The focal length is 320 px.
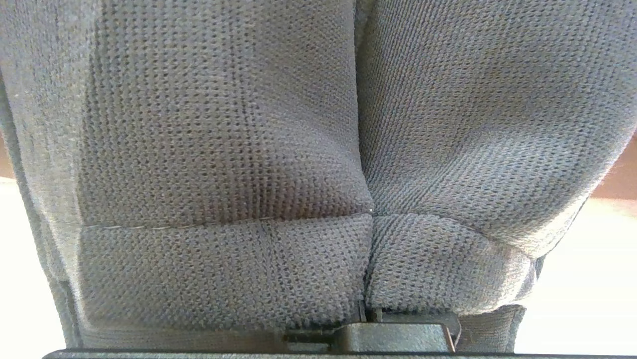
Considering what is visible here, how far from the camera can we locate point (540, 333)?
0.765 metres

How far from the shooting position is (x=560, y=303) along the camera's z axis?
2.693 ft
